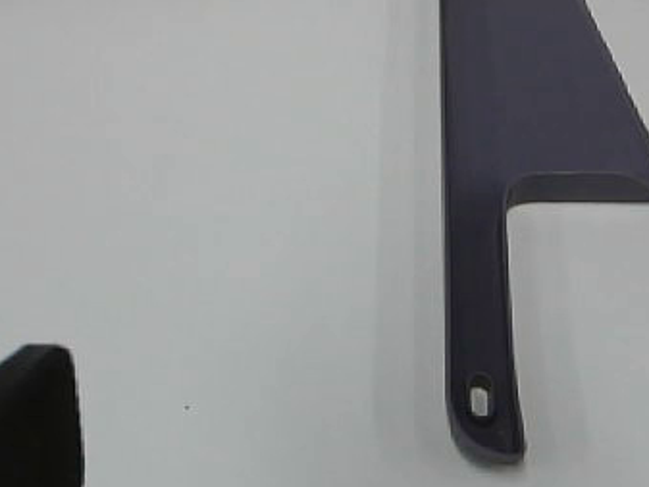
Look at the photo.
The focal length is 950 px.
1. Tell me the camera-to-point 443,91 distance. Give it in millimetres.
502 mm.
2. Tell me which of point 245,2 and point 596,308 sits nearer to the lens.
Point 596,308.
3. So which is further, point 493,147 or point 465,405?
Point 493,147.
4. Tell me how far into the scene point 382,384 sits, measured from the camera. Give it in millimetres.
414 mm.
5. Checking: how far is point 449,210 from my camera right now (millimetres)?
454 mm.
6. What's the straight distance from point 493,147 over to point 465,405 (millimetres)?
141 mm.
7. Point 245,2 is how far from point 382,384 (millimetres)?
259 mm.
